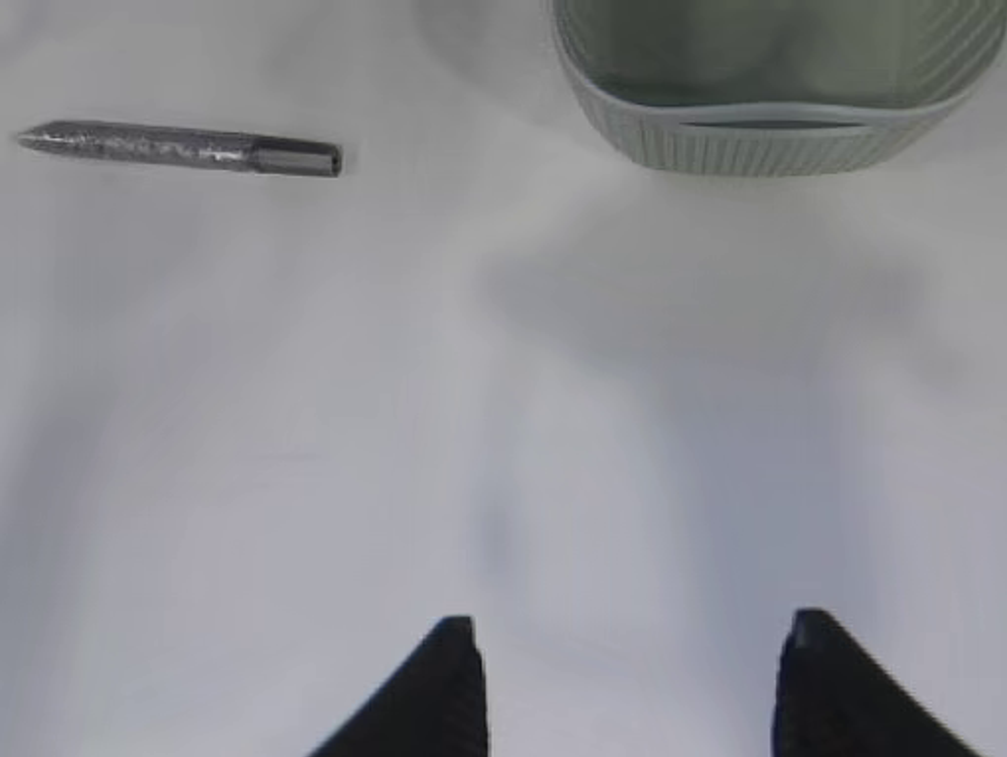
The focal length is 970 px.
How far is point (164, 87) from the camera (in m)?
0.406
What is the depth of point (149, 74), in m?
0.406
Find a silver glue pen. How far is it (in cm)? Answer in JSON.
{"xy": [178, 147], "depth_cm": 39.5}
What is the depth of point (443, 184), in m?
0.400
